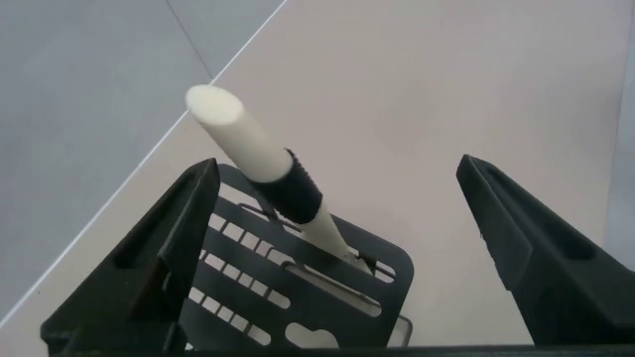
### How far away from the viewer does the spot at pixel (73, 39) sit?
approx. 350 mm

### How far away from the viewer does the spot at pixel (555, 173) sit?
approx. 355 mm

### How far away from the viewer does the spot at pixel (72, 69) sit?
approx. 358 mm

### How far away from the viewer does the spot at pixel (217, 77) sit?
approx. 545 mm

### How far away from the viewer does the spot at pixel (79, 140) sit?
approx. 385 mm

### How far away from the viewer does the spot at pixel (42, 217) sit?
approx. 373 mm

